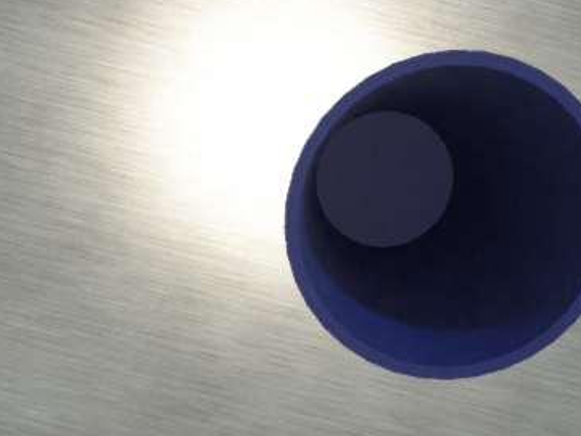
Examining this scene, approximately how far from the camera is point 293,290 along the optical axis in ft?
0.859

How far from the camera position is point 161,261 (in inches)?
10.17

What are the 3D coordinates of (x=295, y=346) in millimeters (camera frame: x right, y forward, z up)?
(2, 265, -44)

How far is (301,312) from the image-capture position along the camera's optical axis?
263 mm

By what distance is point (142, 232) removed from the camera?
257mm

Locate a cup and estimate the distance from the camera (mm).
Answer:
(453, 214), 248 mm

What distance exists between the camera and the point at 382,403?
0.269 m

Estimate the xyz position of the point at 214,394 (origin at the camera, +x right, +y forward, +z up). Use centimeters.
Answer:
(-2.6, 26.6, -6.2)

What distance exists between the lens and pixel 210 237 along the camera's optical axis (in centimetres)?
25.8

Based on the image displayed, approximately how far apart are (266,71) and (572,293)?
0.121m

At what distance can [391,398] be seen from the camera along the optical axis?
10.60 inches

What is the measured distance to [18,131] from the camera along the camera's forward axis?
250 millimetres
